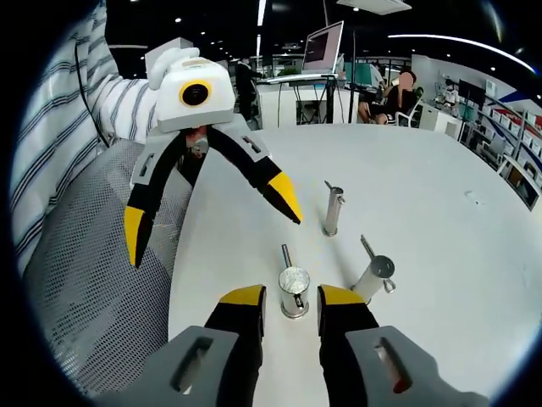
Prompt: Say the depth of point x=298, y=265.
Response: 18.4 centimetres

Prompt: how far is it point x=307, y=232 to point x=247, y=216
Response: 8.5 centimetres

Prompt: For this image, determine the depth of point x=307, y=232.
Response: 21.7 centimetres

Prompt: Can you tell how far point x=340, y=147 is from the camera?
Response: 40.0 centimetres

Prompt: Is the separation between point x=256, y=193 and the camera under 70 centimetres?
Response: Yes

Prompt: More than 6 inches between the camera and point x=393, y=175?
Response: Yes

